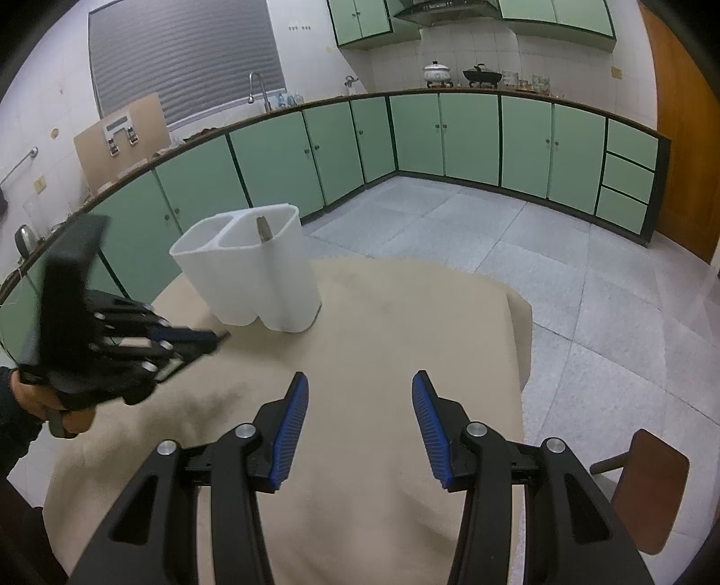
quick q: the table at (405, 315) under 10 cm from the cam?
no
what's the real distance the two-compartment holder at (252, 270) to the table at (405, 315)
(Unit: cm)
16.2 cm
Depth estimate for the two-compartment holder at (252, 270), please. (Unit: cm)
22.9 cm
What is the distance between the camera and point (493, 253)? (Unit: cm)
120.1 cm
Say whether point (247, 324) is located less than 19 cm from the camera that shot this.
no
In three-dimensional space, how far apart are the utensil at (262, 230) and point (300, 480)? (Unit: cm)
19.8 cm
Point (247, 149) closer than point (386, 450)?
no
